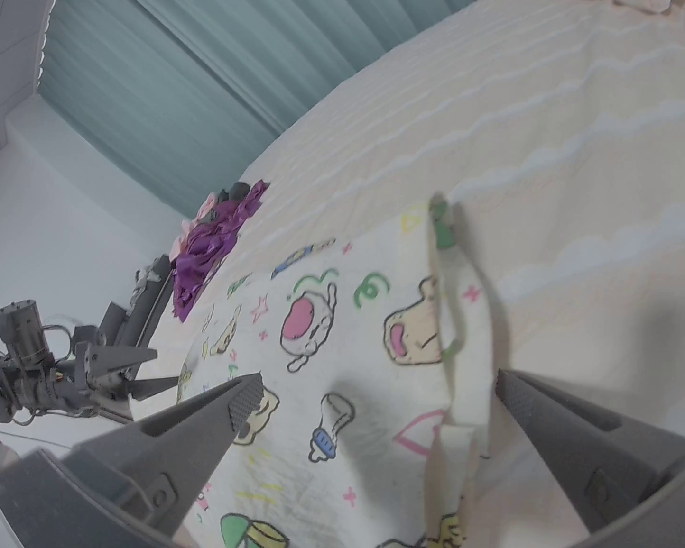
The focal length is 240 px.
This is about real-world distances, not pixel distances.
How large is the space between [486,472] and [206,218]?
0.71 metres

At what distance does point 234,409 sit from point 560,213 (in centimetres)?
16.5

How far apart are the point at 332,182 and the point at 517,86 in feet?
0.77

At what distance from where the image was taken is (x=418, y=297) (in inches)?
3.65

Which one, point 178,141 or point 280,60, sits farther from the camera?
point 178,141

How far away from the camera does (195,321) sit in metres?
0.45

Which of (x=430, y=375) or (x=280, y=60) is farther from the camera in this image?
(x=280, y=60)

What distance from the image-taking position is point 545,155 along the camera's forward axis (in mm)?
108

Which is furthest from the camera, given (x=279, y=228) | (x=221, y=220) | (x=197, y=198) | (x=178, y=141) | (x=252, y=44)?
(x=197, y=198)

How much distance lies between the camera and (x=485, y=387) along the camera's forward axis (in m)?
0.08

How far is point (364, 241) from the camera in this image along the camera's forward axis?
12.7 cm

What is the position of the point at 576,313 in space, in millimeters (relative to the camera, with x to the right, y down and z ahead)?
(91, 18, 71)

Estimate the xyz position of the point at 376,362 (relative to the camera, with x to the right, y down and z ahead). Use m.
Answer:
(0.013, 0.036, 0.097)

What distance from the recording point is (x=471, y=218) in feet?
0.43

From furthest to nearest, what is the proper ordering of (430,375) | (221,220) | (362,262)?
1. (221,220)
2. (362,262)
3. (430,375)

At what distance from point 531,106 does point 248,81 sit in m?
1.66

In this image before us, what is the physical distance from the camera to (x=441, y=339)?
0.08 meters

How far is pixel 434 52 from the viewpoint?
372mm

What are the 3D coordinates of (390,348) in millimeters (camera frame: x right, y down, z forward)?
(19, 30, 94)

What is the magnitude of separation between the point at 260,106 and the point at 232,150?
0.47 m

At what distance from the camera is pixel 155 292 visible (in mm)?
2001

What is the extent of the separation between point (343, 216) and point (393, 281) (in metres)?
0.15

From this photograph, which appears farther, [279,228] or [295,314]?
[279,228]
